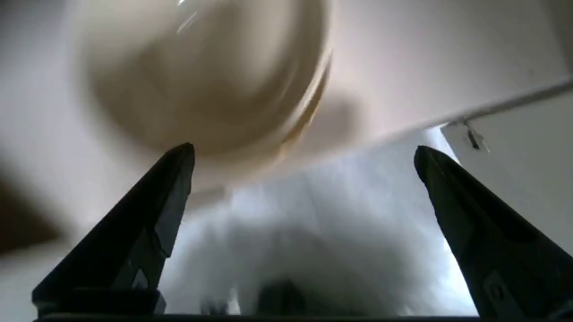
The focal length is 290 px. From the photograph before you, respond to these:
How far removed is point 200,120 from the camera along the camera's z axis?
0.239m

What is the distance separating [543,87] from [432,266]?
18.87 inches

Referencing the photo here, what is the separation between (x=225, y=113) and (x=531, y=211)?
28.0 cm

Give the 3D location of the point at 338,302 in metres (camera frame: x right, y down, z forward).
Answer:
(0.110, 0.303, 0.627)

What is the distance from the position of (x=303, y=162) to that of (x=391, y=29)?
111 mm

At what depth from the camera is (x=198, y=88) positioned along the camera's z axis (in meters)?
0.242

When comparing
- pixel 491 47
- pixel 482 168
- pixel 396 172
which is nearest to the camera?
pixel 491 47

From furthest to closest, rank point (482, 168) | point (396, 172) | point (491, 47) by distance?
point (396, 172) > point (482, 168) > point (491, 47)

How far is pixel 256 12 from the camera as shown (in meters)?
0.222

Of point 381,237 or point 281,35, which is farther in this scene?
point 381,237

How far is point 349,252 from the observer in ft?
1.994

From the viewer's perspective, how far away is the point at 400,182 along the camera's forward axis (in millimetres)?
563

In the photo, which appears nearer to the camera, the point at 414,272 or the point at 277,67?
the point at 277,67

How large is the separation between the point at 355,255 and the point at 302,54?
19.39 inches

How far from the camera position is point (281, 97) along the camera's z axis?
0.226m

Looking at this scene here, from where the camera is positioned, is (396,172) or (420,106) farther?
(396,172)

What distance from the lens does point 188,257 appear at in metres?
0.723

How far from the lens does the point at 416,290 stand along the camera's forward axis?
0.579m

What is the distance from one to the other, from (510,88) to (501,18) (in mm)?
44

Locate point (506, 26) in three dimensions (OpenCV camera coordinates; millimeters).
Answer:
(135, -83, 181)

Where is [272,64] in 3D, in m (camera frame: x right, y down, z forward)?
(-0.011, -0.074, 0.226)

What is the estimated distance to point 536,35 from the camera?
0.176 metres

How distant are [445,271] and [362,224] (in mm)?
176
